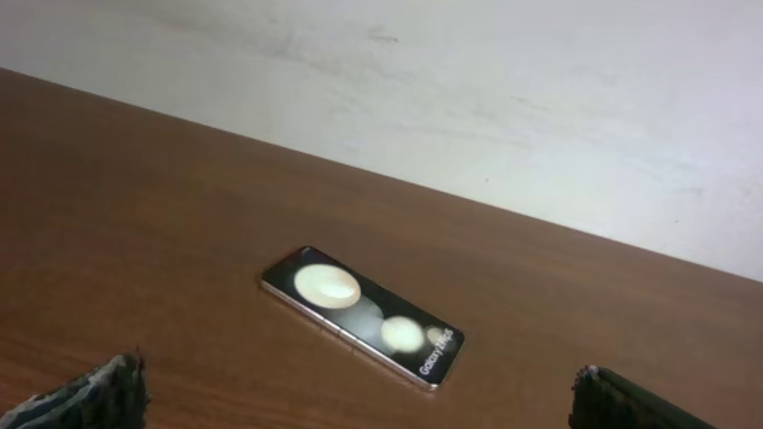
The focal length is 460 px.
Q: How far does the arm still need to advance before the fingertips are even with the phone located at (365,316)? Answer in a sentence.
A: The axial distance from the jaws to the phone located at (365,316) is 22.8 cm.
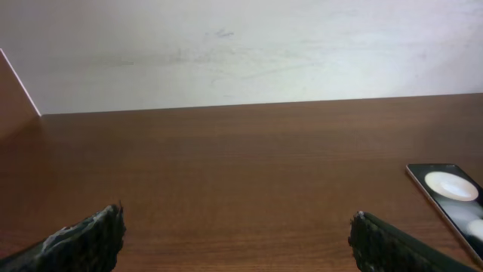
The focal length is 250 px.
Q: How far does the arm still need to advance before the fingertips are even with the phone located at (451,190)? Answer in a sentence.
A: The axial distance from the jaws to the phone located at (451,190) is 18.9 cm.
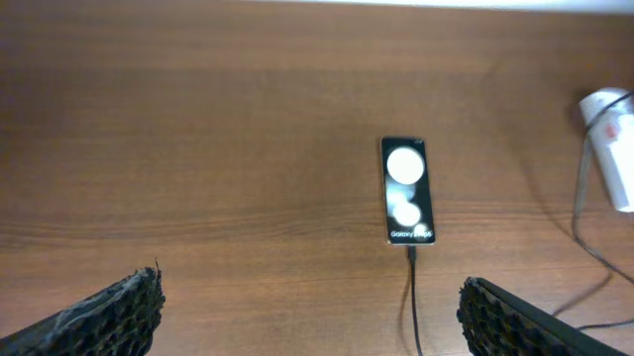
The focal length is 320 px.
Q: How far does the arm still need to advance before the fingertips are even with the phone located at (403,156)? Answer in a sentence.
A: The axial distance from the jaws to the phone located at (403,156) is 39.0 cm.
